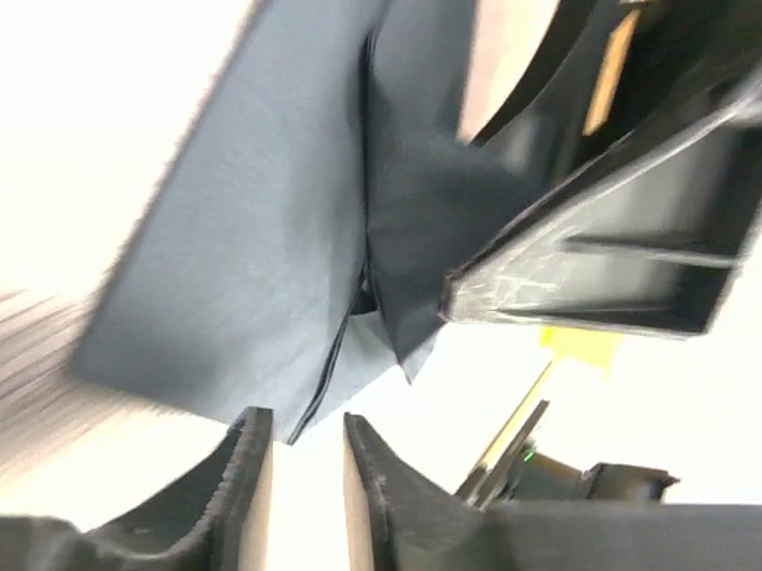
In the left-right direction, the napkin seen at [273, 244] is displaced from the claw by 0.3 inches left.
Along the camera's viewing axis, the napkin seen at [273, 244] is 6.2 inches out.
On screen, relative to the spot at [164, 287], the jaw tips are lower.
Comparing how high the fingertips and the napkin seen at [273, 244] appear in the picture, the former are lower.
